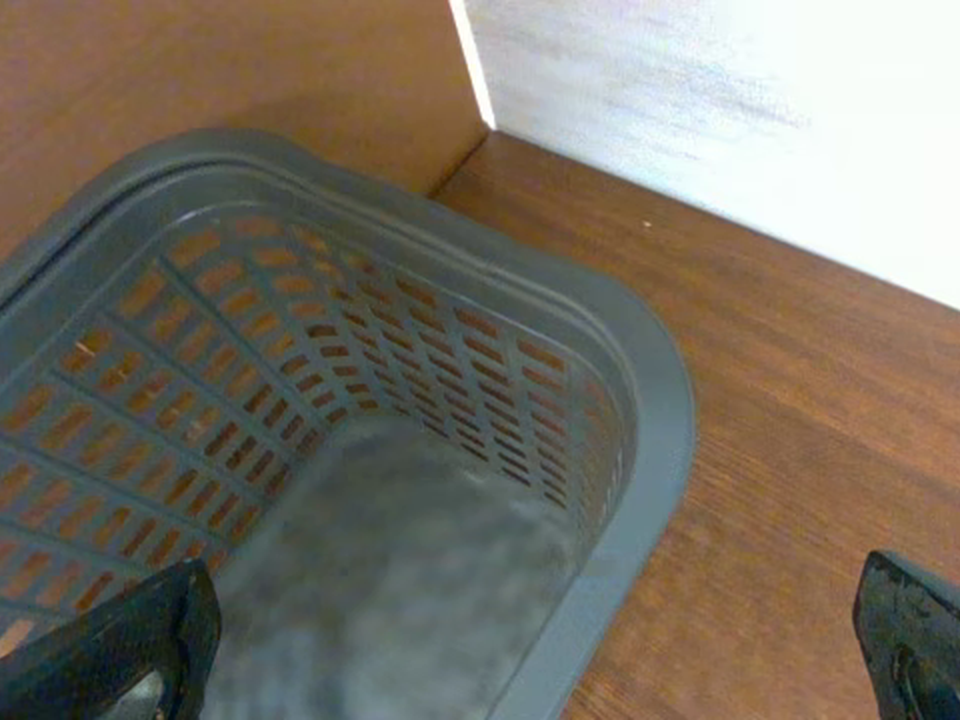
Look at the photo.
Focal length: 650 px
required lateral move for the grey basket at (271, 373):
left
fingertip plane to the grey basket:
31.6 centimeters
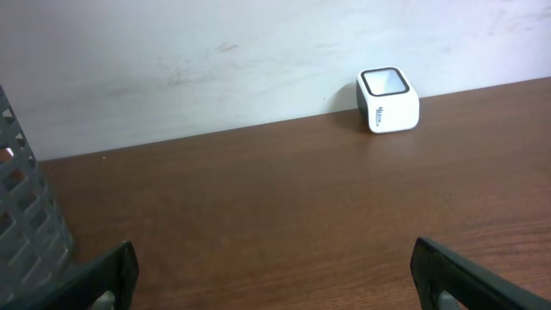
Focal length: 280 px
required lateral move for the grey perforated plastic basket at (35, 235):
left
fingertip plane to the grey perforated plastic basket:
13.5 centimeters
